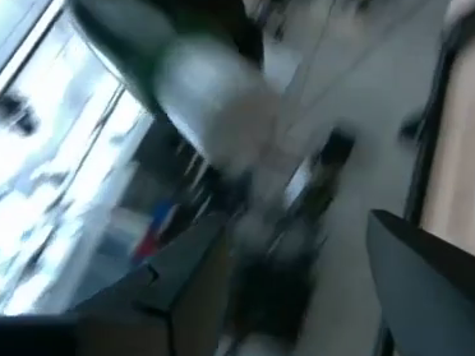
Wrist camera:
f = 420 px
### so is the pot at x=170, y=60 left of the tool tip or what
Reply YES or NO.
YES

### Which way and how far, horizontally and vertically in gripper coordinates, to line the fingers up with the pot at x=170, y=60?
left by 4.8 centimeters, then up by 3.3 centimeters

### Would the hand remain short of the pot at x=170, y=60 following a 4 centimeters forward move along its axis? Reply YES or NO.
YES

